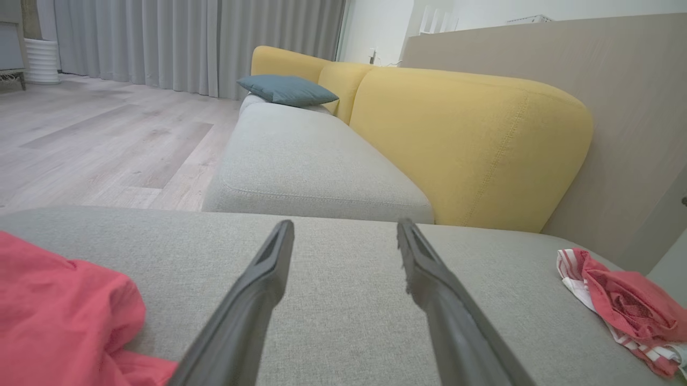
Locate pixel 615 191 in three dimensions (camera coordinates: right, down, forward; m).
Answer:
(0.661, -0.032, 0.611)

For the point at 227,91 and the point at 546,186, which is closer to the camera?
the point at 546,186

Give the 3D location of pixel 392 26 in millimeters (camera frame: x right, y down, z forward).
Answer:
(340, -1257, 1814)

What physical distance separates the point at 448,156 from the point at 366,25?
7.122 ft

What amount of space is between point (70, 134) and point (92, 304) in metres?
1.84

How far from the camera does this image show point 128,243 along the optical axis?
282mm

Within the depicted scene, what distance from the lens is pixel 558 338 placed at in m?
0.28

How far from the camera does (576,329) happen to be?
294 mm

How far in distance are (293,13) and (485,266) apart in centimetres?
361.5

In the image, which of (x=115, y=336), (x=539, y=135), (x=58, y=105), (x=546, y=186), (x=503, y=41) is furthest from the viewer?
(x=58, y=105)

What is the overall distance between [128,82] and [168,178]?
8.905 feet

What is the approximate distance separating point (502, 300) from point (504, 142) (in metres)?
0.41

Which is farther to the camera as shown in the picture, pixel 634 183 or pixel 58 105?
pixel 58 105

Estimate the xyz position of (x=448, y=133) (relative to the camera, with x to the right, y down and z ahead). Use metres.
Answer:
(0.291, -0.197, 0.727)

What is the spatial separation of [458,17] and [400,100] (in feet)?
3.24

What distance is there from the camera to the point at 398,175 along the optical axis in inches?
31.22

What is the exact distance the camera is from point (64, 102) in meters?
1.80

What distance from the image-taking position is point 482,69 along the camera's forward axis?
3.429 ft

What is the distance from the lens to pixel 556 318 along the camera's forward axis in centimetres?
30.4

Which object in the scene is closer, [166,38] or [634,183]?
[634,183]

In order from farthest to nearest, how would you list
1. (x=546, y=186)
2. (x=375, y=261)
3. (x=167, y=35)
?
(x=167, y=35) > (x=546, y=186) > (x=375, y=261)

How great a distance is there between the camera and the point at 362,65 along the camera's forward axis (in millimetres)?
1628

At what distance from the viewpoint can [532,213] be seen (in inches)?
26.95
